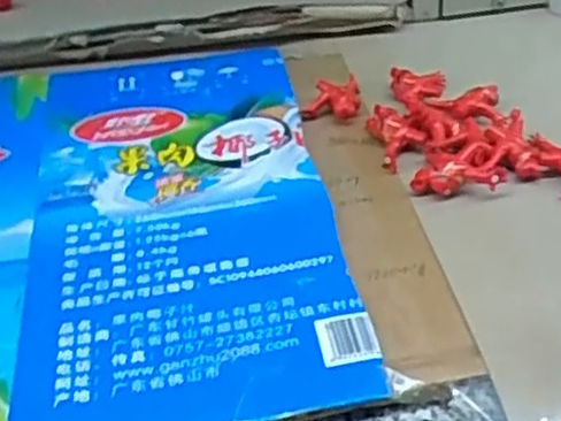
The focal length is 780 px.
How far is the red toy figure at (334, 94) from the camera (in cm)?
47.1
